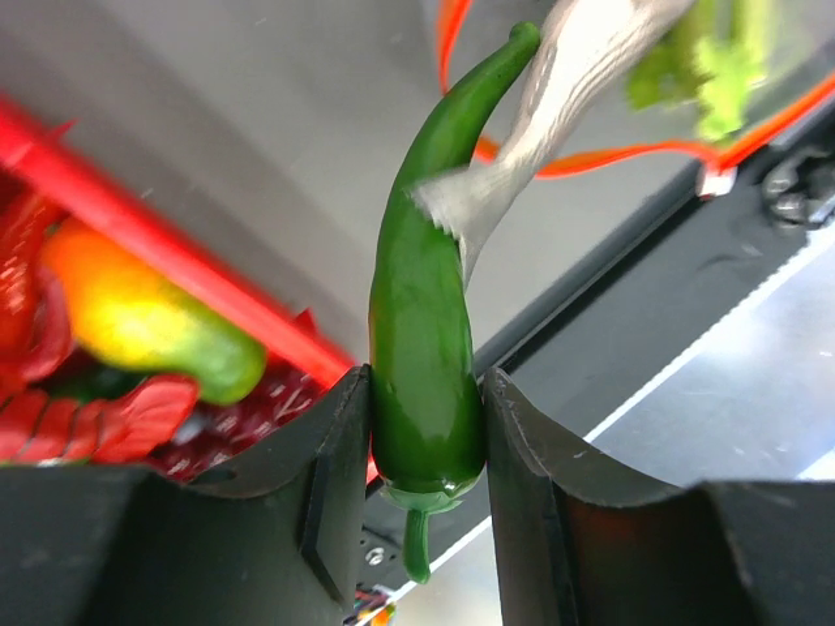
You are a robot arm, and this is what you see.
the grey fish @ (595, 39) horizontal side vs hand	Right.
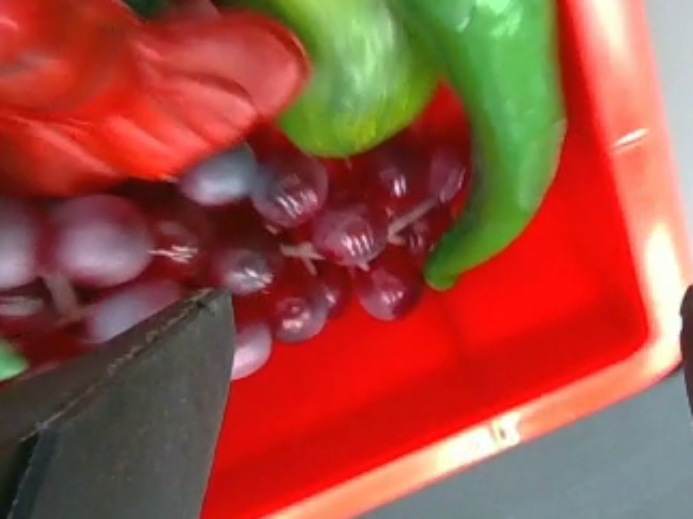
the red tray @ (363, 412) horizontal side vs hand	Left.
